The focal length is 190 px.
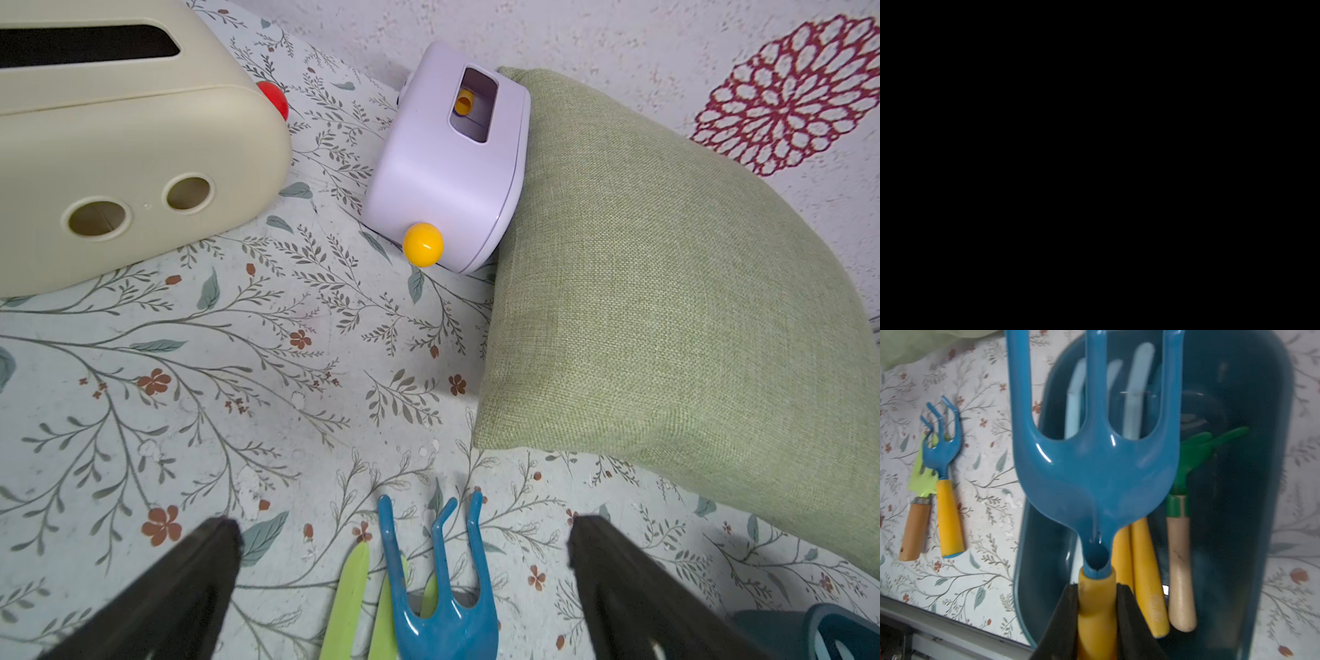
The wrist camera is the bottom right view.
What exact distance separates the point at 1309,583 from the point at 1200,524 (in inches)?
3.36

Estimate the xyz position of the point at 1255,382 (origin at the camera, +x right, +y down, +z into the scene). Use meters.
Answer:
(0.105, -0.071, 0.125)

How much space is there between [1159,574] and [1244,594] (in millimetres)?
65

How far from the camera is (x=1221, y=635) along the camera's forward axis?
0.412ft

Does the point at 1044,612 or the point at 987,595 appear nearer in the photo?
the point at 1044,612

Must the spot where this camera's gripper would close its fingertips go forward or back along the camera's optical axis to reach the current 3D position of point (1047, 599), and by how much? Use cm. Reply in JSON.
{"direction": "forward", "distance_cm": 7.3}

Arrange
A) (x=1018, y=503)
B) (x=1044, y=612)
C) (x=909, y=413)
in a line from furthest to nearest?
(x=909, y=413)
(x=1018, y=503)
(x=1044, y=612)

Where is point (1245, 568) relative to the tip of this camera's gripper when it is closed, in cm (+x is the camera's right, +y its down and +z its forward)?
(9.2, -0.6, 2.2)

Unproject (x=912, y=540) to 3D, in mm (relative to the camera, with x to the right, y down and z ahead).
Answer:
(-281, 63, 272)

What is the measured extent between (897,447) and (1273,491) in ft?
1.719

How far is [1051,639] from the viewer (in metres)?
0.061

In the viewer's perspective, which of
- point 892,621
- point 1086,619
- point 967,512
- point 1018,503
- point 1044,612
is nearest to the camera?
point 1086,619

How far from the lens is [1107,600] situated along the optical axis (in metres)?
0.078

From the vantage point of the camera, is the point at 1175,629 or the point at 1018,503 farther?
the point at 1018,503

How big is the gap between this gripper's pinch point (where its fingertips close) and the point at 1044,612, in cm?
9.5

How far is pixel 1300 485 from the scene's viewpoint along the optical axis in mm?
152

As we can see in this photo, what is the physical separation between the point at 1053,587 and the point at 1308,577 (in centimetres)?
21.2

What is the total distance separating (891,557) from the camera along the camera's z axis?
321 millimetres

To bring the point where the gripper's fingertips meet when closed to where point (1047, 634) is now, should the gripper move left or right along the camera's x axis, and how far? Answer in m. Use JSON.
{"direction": "left", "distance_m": 0.017}

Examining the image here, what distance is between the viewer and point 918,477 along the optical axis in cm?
28.6

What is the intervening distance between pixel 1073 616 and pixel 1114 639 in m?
0.022

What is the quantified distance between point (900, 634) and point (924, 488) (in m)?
0.215

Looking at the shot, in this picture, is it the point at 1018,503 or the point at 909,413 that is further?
the point at 909,413

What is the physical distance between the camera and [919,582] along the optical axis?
29.4 cm

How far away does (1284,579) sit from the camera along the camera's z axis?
0.503ft

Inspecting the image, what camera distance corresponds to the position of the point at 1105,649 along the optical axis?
0.075m

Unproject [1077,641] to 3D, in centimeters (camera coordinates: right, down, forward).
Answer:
(-0.9, 5.5, 7.6)
